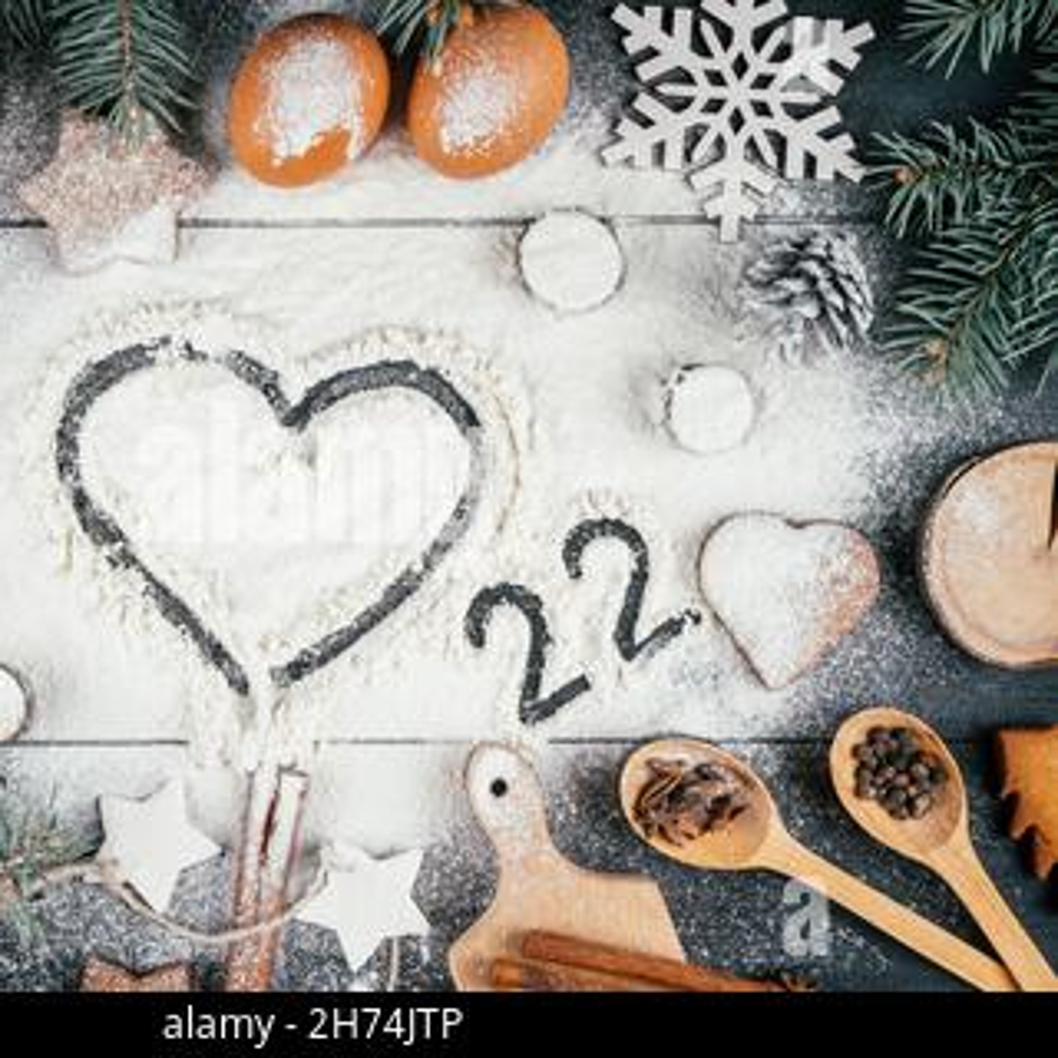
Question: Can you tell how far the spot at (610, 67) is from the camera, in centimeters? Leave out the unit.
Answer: 79.1

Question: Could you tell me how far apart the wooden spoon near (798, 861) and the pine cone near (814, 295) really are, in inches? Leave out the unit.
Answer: 8.2

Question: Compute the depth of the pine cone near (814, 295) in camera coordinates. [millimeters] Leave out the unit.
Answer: 766

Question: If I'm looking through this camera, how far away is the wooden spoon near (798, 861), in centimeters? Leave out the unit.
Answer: 78.3

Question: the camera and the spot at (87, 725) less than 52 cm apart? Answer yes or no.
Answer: No

